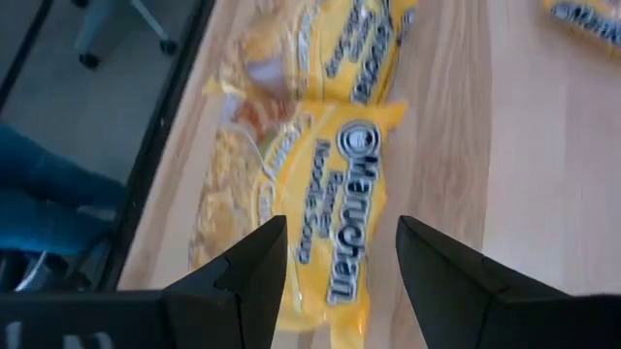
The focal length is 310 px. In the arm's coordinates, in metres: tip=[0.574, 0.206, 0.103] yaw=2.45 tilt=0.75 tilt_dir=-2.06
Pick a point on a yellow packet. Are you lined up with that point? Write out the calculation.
Yellow packet: at (336, 209)
Going straight down, the gripper lands at: (357, 254)
Error right in the picture ≈ -0.009 m
Error up in the picture ≈ 0.024 m
Picture right, in the arm's axes = (cos(yaw), sin(yaw)) = (cos(2.45), sin(2.45)) = (-0.770, 0.638)
Picture up, in the arm's axes = (-sin(yaw), cos(yaw)) = (-0.638, -0.770)
Move = error right · picture right + error up · picture up = -0.009 · (-0.770, 0.638) + 0.024 · (-0.638, -0.770) = (-0.008, -0.024) m
Goal = tip + move = (0.574, 0.206) + (-0.008, -0.024) = (0.566, 0.182) m
Distance to move = √((-0.008)² + (-0.024)²) = 0.025 m
Lined up (within 0.02 m)? 0.025 ≥ 0.02, so no
